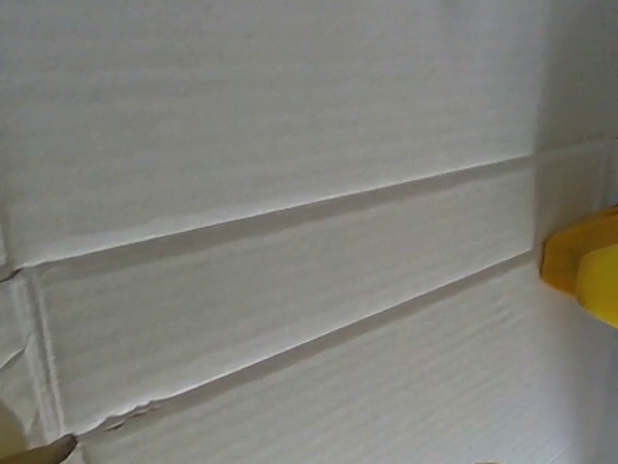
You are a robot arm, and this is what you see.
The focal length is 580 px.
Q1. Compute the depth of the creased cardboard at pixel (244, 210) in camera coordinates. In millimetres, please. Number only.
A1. 108

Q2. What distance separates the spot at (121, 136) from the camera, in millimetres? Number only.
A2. 89

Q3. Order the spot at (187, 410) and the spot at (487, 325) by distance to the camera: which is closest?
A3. spot at (187, 410)

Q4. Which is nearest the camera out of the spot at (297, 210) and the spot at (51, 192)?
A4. spot at (51, 192)

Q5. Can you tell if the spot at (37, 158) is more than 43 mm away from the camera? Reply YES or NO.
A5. YES

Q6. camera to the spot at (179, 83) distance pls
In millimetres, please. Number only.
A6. 95

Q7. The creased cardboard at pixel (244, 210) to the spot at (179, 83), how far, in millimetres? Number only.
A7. 25

